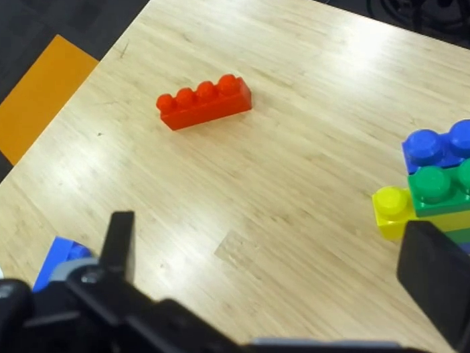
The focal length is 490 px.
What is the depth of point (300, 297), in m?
0.555
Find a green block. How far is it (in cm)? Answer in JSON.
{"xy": [460, 188], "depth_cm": 38.0}
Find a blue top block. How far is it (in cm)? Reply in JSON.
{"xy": [431, 148], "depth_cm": 39.0}
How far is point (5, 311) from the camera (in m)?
0.100
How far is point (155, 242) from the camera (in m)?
0.681
